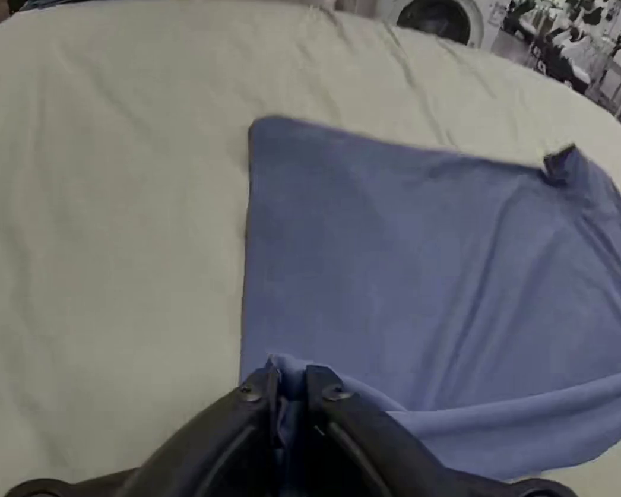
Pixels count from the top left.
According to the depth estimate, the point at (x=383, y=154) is 14.2 in from the camera.
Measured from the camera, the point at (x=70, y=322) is 7.3 in away.
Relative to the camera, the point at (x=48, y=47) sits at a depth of 14.6 in.
